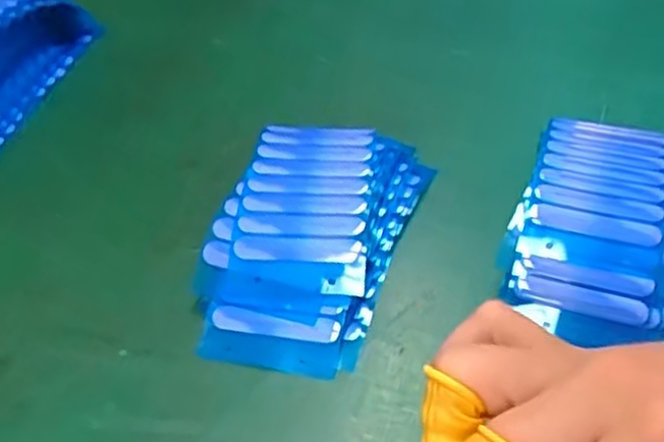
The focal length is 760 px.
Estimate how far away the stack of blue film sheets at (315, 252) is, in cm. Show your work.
Edges: (353, 128), (253, 367)
Real size ≈ 11.3 cm
Size in pixels = √((353 - 253)² + (367 - 128)²) = 259 px
Distance from the camera = focal length × real size / size in pixels = 760 × 11.3 / 259 = 33.2 cm
